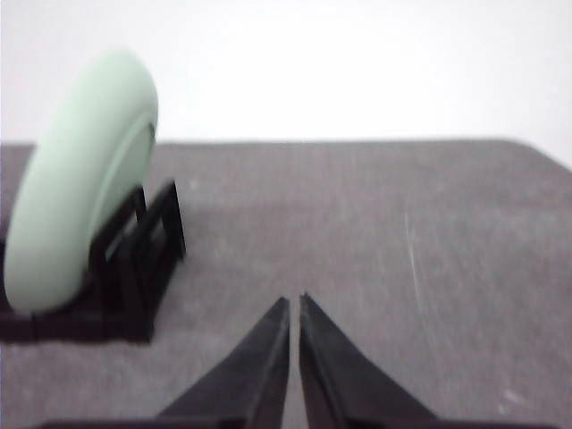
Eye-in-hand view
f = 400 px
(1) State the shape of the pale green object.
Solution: It is round and plate-like, with a curved edge.
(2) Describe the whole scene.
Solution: A pale green, rounded plate-like object stands on edge in a dark slotted rack at the left of a grey-brown tabletop. The rest of the tabletop is mostly bare, with a plain white background behind it. Dark gripper fingers reach up from the bottom edge of the view.
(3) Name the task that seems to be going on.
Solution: Possibly handling a plate at a rack.
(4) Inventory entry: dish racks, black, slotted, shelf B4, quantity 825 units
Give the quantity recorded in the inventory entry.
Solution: The recorded quantity is 825 units.
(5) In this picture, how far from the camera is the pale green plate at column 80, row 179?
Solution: around 230 millimeters
